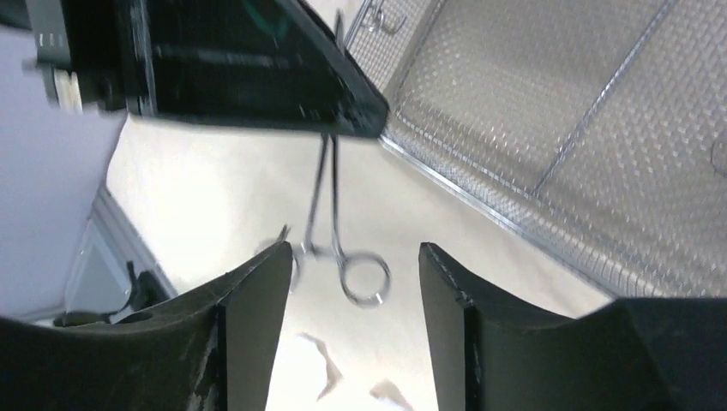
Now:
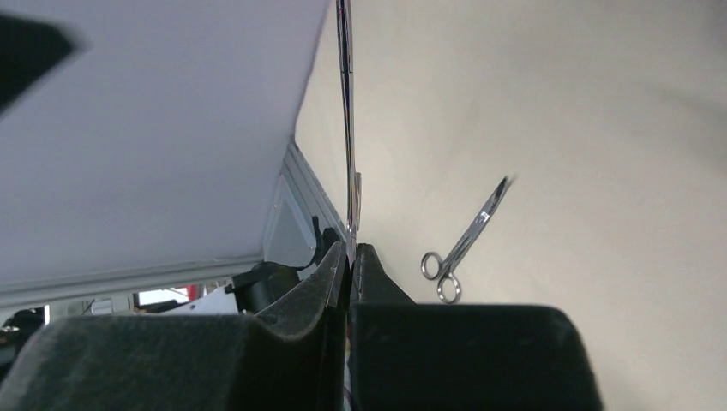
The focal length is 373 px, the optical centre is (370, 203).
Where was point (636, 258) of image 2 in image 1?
[357, 276]
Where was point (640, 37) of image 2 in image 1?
[351, 143]
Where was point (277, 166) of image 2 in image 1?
[84, 211]
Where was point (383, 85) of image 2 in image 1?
[195, 146]
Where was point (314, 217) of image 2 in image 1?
[128, 261]
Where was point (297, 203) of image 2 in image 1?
[109, 248]
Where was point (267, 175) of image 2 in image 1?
[71, 220]
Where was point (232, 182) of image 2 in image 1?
[24, 230]
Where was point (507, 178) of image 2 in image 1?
[286, 226]
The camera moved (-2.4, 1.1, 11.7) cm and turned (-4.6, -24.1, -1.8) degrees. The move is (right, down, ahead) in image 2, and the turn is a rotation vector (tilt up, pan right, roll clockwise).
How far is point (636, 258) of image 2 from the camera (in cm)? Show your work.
Same point in image 1: (357, 276)
Lens distortion: small
Without the rotation = (357, 276) rotated by (4.6, 24.1, 1.8) degrees = (519, 251)
Shift in x = 519 - 636 = -117 px
Pixels from centre = 519 - 370 = 149 px
Depth = (focal length * move right - pixels from centre * move ahead) / shift = (373 * (-2.4) - 149 * 11.7) / (-117) = (-895.2 - 1743.3) / (-117) = -2638.5 / (-117) = 22.6 cm
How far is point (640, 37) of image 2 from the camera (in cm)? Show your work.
Same point in image 1: (351, 143)
Lens distortion: small
Without the rotation = (351, 143) rotated by (4.6, 24.1, 1.8) degrees = (518, 108)
Shift in x = 518 - 640 = -122 px
Pixels from centre = 518 - 370 = 148 px
Depth = (focal length * move right - pixels from centre * move ahead) / shift = (373 * (-2.4) - 148 * 11.7) / (-122) = (-895.2 - 1731.6) / (-122) = -2626.8 / (-122) = 21.5 cm
